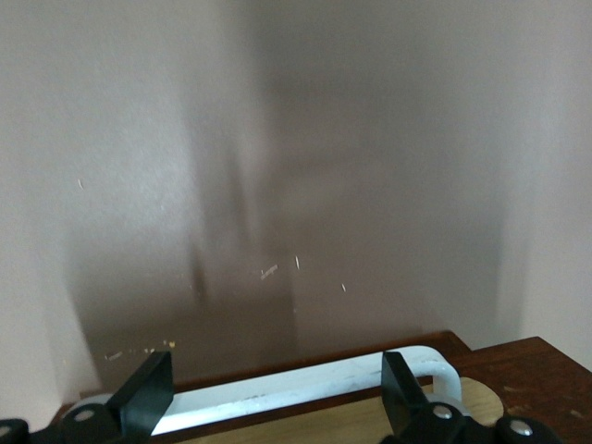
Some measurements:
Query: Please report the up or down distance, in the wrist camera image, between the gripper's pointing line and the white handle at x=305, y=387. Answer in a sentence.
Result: In the end effector frame, the vertical misalignment between the approach axis and the white handle at x=305, y=387 is 0.005 meters down.
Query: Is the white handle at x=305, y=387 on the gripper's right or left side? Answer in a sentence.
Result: For alignment with the white handle at x=305, y=387, the direction of travel is right.
